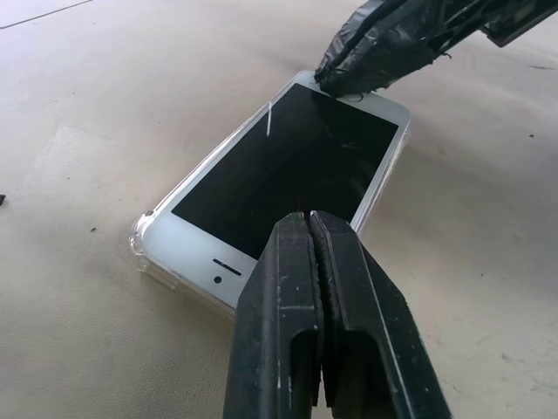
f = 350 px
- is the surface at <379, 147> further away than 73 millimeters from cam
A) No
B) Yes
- B
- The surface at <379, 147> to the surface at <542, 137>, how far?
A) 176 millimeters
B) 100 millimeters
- B
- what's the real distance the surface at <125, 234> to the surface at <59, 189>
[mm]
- 29 millimeters
